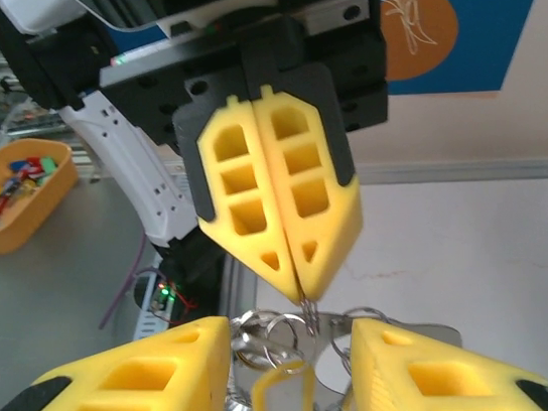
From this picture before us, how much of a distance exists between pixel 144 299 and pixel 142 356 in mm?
585

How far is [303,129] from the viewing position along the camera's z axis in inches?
4.88

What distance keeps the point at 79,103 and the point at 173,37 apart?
318mm

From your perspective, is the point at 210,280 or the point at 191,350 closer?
the point at 191,350

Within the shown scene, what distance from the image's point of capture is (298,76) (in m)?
0.122

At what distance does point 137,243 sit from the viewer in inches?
27.30

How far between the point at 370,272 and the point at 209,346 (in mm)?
574

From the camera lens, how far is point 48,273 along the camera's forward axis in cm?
66.3

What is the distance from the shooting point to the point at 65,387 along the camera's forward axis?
6.3 centimetres

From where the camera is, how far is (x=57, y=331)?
1.945ft

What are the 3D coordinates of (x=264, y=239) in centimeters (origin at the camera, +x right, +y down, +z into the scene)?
(-0.3, 1.0, 11.8)

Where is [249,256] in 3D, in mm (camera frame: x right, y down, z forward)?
(-7, 15, 119)

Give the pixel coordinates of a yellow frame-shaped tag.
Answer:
(282, 392)

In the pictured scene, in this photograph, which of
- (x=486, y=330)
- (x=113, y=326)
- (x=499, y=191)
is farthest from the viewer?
(x=499, y=191)

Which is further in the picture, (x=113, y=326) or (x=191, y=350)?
(x=113, y=326)

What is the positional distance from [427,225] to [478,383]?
25.68 inches

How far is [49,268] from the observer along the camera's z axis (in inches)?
26.42

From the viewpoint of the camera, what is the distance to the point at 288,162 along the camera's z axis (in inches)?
4.79
